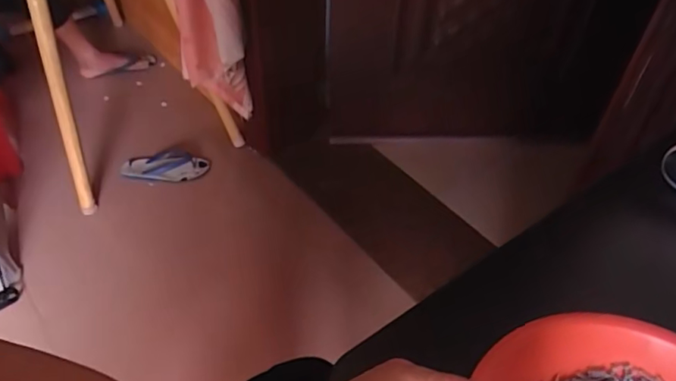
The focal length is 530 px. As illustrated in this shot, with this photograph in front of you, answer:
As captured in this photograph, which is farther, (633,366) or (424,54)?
(424,54)

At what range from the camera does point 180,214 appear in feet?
4.978

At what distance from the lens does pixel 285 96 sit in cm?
157.2

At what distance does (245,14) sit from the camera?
1.253 meters

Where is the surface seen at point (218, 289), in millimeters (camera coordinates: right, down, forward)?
(-335, 277, 1476)

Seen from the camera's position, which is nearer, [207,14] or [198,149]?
[207,14]

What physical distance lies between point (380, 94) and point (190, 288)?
2.609ft

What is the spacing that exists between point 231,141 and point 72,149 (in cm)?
49.4

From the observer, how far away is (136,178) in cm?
150.9

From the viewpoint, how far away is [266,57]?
4.754ft

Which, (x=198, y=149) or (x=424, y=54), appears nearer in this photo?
(x=424, y=54)

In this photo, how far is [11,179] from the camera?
59.50 inches

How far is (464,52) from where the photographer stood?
1.439m

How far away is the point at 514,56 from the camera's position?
4.752 feet

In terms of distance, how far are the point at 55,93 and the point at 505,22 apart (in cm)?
110.2

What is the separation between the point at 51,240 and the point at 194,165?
467 millimetres

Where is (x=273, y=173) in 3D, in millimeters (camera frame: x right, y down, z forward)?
(-188, -50, 1529)

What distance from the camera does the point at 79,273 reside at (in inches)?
58.95

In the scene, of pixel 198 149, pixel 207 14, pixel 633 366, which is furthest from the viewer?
pixel 198 149

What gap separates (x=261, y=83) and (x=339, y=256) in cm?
54.7

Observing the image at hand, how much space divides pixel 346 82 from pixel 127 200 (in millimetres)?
724

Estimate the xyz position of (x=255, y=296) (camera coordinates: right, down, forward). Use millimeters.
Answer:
(-229, 294, 1463)

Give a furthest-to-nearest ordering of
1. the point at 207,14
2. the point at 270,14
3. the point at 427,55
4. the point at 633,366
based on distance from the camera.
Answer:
the point at 427,55, the point at 270,14, the point at 207,14, the point at 633,366
